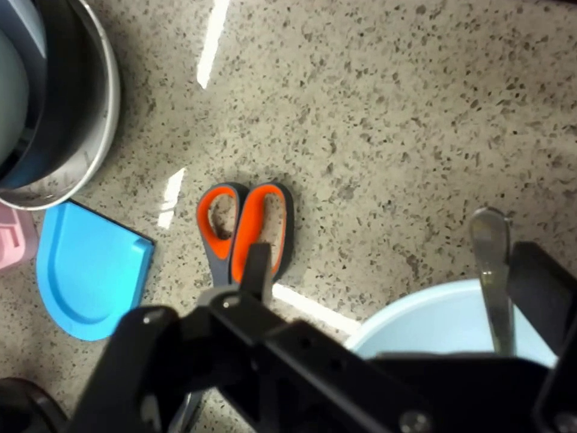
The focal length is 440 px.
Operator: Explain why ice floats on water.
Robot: Ice is less dense than liquid water because its molecules spread out as they freeze.
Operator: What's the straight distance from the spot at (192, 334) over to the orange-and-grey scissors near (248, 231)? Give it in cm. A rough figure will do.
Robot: 18 cm
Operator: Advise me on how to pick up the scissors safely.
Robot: Keep the blades closed and grip them by the handles, away from the sharp edges.
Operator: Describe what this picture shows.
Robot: A black gripper is over a speckled surface that holds scissors, a metal utensil and several containers or dishes.
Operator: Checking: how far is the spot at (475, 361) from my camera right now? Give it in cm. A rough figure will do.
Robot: 9 cm
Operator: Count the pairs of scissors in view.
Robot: One pair
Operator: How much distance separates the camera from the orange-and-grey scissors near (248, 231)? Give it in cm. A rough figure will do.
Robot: 30 cm
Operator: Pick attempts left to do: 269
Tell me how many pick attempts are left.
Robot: 269 pick attempts
